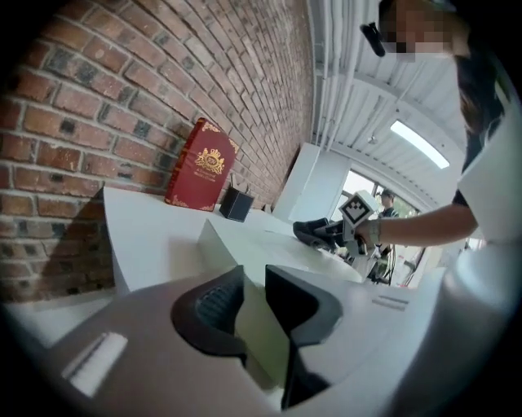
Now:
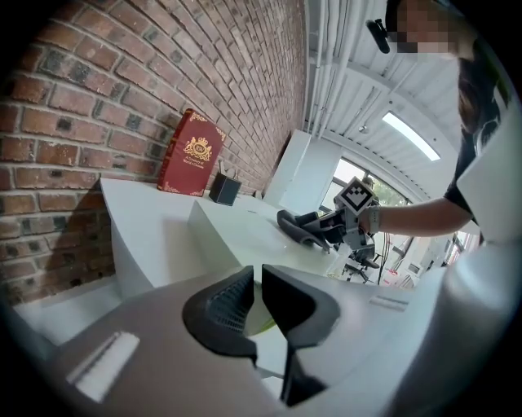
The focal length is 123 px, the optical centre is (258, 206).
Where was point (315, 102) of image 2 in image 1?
[323, 114]
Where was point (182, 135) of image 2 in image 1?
[193, 146]
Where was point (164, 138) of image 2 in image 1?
[174, 149]
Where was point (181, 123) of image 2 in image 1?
[193, 133]
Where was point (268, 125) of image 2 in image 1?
[279, 138]
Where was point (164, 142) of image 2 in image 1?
[174, 152]
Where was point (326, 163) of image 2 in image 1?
[335, 176]
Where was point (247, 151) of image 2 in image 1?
[258, 164]
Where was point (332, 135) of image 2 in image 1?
[340, 147]
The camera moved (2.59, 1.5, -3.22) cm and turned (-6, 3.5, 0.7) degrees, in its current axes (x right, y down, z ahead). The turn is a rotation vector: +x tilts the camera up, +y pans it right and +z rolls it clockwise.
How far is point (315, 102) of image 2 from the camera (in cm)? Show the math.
In image 1: (323, 114)
Lens distortion: too large to triangulate
Depth ~ 164.4 cm
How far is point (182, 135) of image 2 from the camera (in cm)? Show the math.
In image 1: (193, 146)
Lens distortion: too large to triangulate
Depth ~ 30.9 cm
